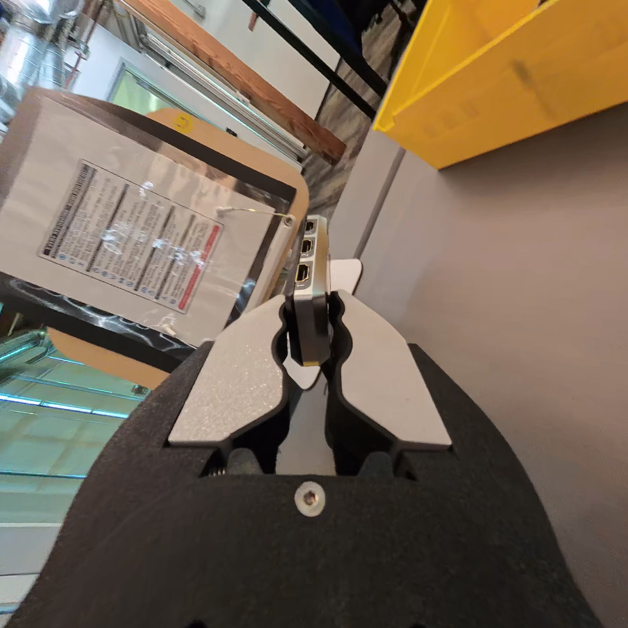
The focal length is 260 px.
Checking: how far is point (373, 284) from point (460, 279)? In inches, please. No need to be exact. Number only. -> 5
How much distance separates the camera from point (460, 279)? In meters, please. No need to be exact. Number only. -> 0.26
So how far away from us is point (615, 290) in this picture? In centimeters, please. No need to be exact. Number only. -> 16
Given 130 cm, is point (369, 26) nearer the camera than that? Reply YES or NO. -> NO
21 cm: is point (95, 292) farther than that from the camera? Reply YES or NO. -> YES
